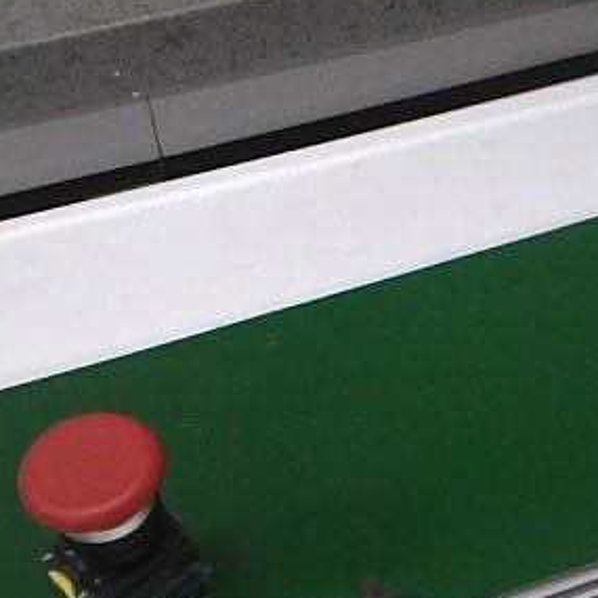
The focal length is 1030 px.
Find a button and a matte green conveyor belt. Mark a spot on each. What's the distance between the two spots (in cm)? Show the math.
Button: pixel (91, 473), depth ~ 28.3 cm
Matte green conveyor belt: pixel (464, 431), depth ~ 36.8 cm
Offset in the image plane ~ 11.3 cm
Depth offset = 36.8 - 28.3 = 8.5 cm
Straight-line distance = sqrt(offset in the image plane**2 + depth offset**2) = sqrt(11.3**2 + 8.5**2) = 14.1 cm
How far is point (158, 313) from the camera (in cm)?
50.3
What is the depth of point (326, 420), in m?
0.373
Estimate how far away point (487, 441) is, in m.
0.364
